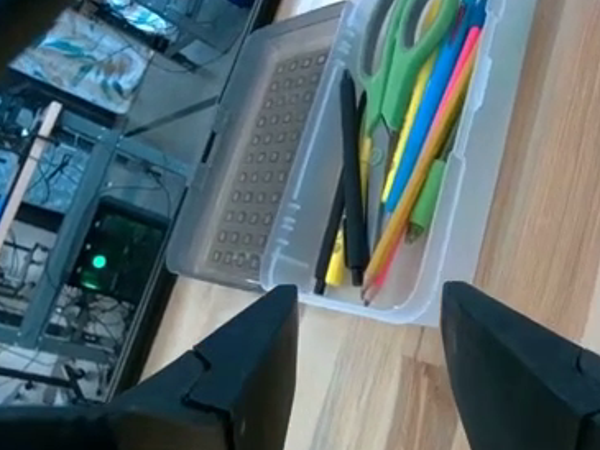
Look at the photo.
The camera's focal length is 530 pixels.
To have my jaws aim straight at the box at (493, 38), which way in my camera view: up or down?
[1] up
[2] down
[1] up
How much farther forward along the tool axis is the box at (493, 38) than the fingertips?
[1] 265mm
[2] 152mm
[2] 152mm
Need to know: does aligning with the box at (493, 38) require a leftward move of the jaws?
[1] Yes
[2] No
[2] No
